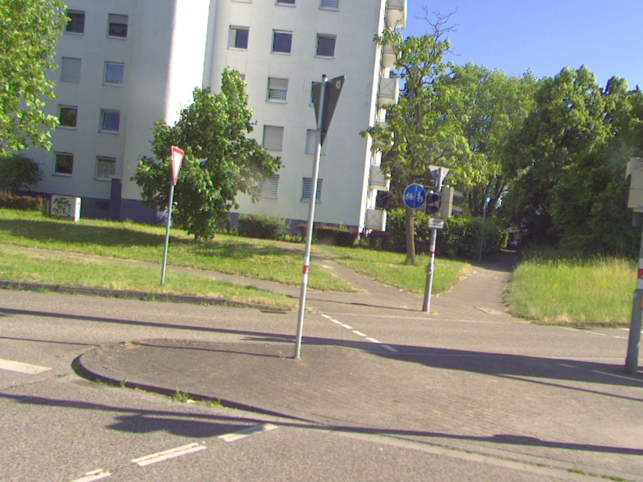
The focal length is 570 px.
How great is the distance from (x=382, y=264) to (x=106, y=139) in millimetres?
21897

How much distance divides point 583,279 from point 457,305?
31.5 feet

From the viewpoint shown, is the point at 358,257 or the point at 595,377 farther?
the point at 358,257

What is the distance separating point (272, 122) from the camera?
114ft

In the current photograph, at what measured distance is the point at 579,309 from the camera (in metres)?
15.4

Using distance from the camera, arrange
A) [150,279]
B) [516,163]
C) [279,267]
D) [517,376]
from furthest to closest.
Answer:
[516,163]
[279,267]
[150,279]
[517,376]

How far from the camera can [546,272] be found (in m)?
23.1

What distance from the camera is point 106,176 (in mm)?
36605

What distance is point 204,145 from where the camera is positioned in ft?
75.0

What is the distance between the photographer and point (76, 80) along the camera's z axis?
3682cm

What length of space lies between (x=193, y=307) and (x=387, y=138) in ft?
44.4

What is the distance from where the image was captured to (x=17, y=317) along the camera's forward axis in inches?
324

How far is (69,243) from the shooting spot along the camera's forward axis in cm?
2069

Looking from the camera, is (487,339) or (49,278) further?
(49,278)

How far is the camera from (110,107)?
36371 mm

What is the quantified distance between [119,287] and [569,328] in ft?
35.0

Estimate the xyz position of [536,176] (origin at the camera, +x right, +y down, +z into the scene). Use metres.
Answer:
(18.60, -5.35, 47.46)

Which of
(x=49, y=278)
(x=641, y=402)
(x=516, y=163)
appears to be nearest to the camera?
(x=641, y=402)

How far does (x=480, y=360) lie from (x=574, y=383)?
4.63ft

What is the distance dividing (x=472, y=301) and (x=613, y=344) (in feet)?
19.8

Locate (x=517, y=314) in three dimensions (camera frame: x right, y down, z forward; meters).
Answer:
(5.43, 1.95, 15.11)

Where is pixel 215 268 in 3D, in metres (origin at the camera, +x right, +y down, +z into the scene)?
(-3.30, 0.87, 18.53)

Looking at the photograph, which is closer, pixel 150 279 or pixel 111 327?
pixel 111 327
